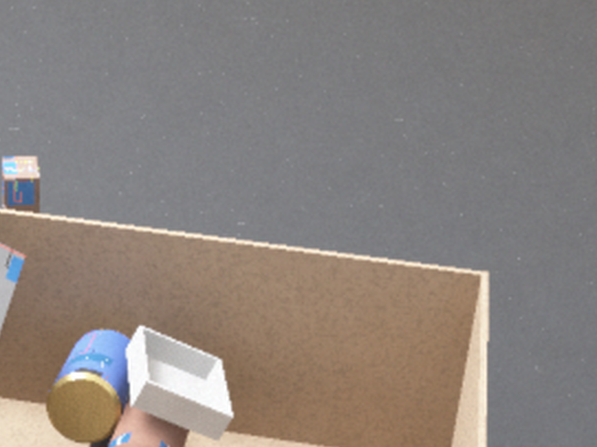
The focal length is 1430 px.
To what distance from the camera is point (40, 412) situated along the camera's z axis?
4.585 ft

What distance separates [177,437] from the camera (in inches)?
47.69

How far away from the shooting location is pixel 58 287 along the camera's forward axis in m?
1.337

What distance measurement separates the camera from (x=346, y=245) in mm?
1731

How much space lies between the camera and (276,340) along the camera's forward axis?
52.64 inches

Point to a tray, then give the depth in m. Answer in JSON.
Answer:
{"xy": [181, 377], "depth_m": 1.271}

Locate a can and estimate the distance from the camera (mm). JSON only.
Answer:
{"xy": [91, 388], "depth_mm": 1209}

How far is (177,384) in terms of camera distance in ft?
4.114
